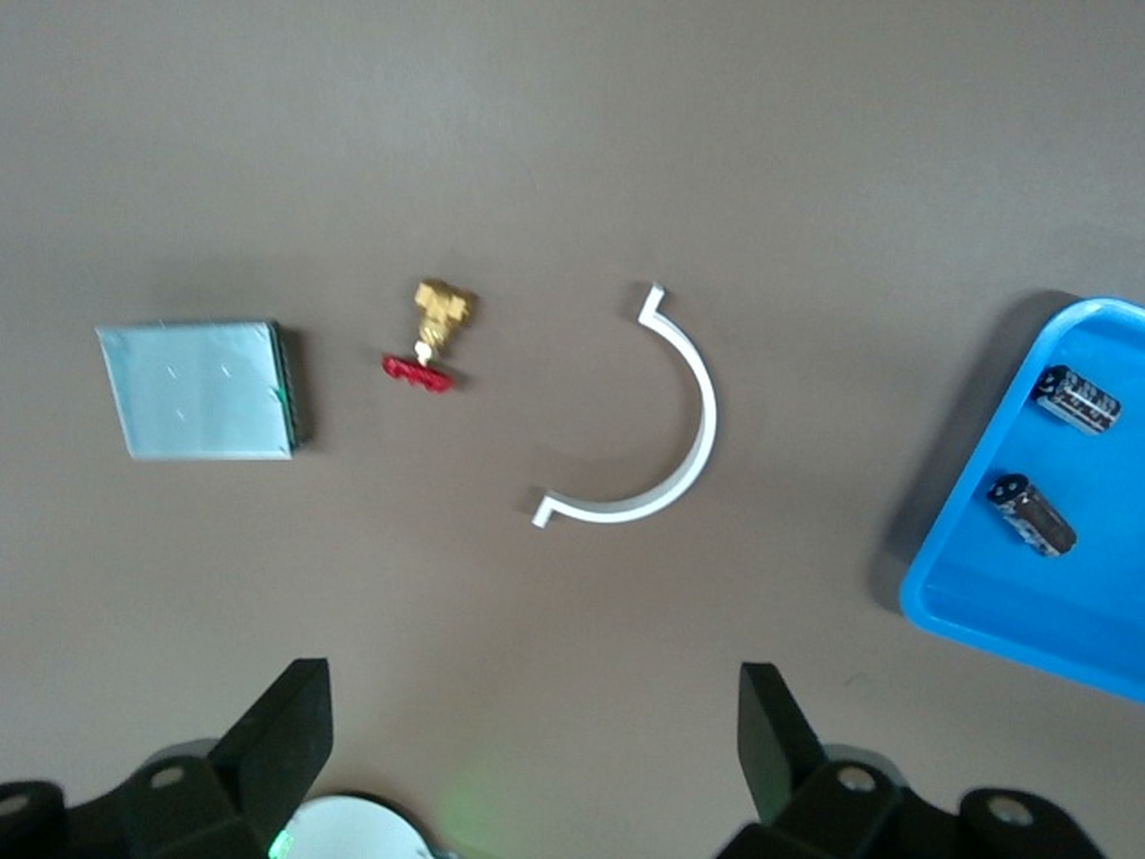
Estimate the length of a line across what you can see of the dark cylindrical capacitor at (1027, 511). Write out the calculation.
True size ≈ 6.8 cm
Edges: (998, 478), (1064, 552)
Size in pixels = sqrt((1064 - 998)^2 + (552 - 478)^2) = 99 px
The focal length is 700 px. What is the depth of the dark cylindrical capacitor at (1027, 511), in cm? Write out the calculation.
Depth = focal length * true size / size in pixels = 700 * 6.8 / 99 = 48.1 cm
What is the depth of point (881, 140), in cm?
44.9
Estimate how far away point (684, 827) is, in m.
0.644
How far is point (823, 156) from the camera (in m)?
0.455
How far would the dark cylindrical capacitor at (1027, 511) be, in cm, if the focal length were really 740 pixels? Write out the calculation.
Depth = focal length * true size / size in pixels = 740 * 6.8 / 99 = 50.8 cm
